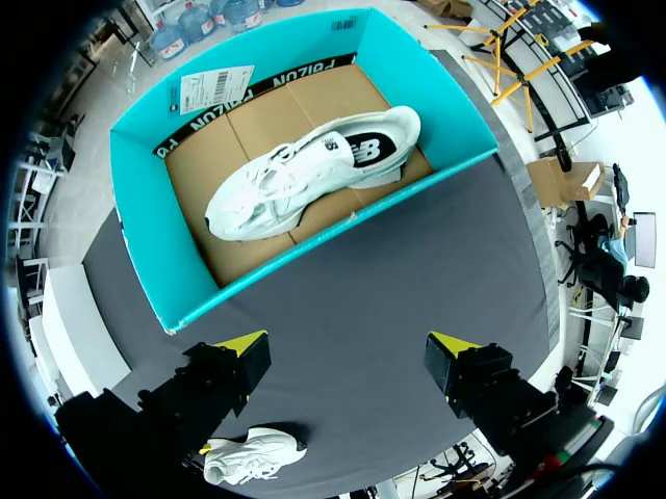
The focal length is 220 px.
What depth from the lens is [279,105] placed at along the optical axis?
0.285 m

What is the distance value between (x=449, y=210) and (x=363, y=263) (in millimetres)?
176

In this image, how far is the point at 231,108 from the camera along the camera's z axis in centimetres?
26.6

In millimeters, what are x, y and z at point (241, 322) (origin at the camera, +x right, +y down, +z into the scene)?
(-167, 105, 302)

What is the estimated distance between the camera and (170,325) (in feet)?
0.487

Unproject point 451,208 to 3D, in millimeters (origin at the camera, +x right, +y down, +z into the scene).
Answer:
(178, -83, 345)

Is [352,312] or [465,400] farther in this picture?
[352,312]

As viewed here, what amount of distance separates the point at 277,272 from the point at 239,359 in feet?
0.793

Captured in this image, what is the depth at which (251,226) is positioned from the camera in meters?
0.238

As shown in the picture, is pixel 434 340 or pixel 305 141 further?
pixel 305 141

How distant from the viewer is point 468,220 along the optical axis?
1.154ft

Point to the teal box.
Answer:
(151,234)

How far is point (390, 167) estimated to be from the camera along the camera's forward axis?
0.245 meters

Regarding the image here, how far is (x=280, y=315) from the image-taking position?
311 millimetres

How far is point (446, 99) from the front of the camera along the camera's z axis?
0.202 metres

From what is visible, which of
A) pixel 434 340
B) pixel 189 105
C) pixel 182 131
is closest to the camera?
pixel 434 340

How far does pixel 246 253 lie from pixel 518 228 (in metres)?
0.537

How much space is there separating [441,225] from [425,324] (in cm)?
17.4
